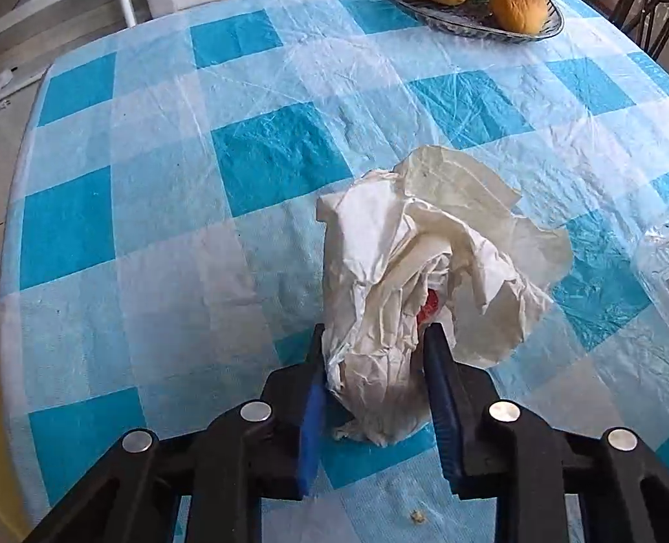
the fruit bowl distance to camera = 23.4 cm
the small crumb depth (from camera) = 11.3 cm
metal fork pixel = no metal fork in this image
